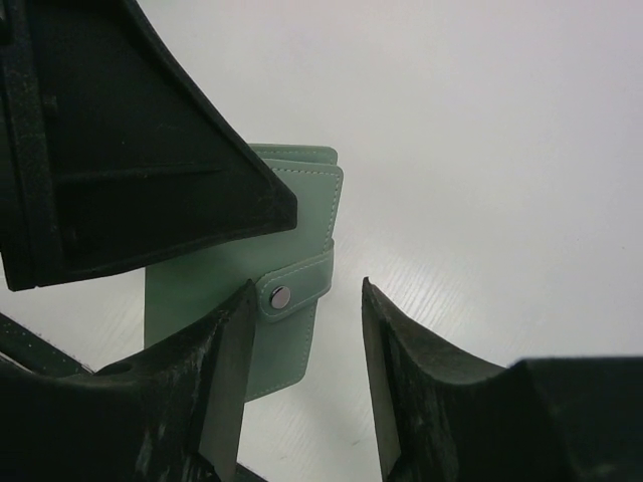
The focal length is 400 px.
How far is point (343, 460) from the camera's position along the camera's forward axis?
0.358 m

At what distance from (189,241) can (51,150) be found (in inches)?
1.59

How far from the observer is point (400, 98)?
39.3 cm

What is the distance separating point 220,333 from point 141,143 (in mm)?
54

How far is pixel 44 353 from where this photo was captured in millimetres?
337

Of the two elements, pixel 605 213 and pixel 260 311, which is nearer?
pixel 260 311

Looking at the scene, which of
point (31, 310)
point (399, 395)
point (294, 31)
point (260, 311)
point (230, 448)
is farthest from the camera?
point (294, 31)

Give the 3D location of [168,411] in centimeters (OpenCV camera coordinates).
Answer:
(-2.6, 2.8, 6.6)

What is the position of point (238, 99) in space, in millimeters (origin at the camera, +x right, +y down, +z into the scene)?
(-81, -136, 374)

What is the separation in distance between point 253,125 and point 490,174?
0.789 ft

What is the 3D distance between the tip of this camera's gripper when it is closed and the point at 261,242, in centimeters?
2.7

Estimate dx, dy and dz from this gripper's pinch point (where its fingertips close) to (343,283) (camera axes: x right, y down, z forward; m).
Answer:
(0.024, 0.018, 0.222)

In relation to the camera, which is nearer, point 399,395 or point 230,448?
point 399,395

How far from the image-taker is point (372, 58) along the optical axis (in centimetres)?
39.3

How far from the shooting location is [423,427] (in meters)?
0.060

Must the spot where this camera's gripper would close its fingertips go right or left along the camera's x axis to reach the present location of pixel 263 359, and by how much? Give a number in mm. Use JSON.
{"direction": "left", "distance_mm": 20}

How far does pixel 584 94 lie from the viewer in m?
0.417

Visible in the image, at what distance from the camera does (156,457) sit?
0.211 ft

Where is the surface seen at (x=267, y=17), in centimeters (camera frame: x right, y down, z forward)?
(-5.5, -22.2, 38.4)

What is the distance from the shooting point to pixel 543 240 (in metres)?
0.398

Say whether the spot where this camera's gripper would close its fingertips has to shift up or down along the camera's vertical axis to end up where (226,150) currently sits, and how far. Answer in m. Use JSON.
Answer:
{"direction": "up", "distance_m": 0.048}

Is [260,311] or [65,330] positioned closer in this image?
[260,311]

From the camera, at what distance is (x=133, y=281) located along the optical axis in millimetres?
350

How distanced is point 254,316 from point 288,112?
11.00 inches

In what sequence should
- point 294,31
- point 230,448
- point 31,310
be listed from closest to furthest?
1. point 230,448
2. point 31,310
3. point 294,31

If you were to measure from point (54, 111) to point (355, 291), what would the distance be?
308 mm

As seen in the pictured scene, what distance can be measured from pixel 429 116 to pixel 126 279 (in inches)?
12.89
